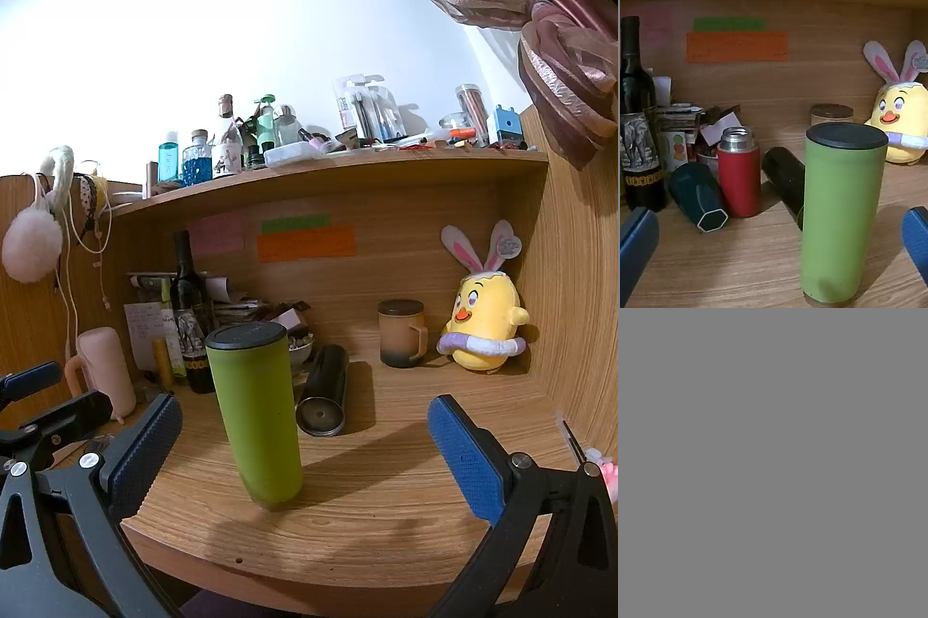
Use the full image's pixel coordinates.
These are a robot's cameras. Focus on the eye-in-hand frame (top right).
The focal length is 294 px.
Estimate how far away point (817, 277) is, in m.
0.241
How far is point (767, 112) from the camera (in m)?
0.627
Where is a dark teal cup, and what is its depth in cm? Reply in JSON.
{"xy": [699, 200], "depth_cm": 37.3}
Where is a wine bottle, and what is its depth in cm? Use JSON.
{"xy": [635, 123], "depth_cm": 37.0}
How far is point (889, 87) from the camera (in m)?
0.603
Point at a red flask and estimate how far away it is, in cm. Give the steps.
Location: (739, 171)
Edges: (719, 173), (760, 170)
Apparent size = √((760 − 719)² + (173 − 170)²) = 41 px
Real size ≈ 5.9 cm
Depth = focal length × real size ÷ apparent size = 294 × 5.9 ÷ 41 = 42.3 cm
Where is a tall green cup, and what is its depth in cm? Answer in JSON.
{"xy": [840, 219], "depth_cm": 21.7}
